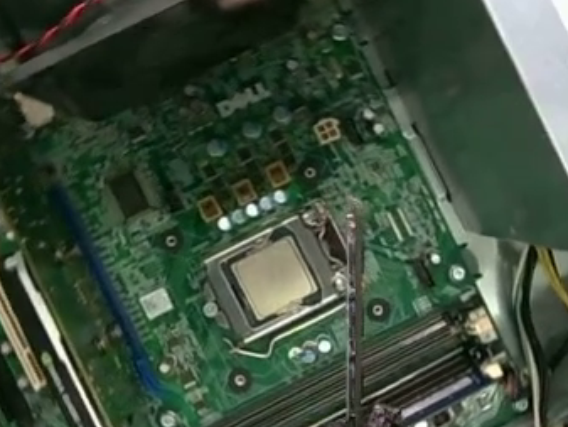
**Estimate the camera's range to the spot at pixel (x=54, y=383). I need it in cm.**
Approximately 25.9 centimetres

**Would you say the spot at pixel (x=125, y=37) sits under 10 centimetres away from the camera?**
No

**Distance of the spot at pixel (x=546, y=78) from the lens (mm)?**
Approximately 186 millimetres

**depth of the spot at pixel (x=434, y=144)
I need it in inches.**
Approximately 12.5 inches

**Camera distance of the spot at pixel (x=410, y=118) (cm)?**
Approximately 33.6 centimetres

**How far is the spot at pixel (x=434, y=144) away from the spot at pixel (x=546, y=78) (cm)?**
Approximately 13.0 centimetres

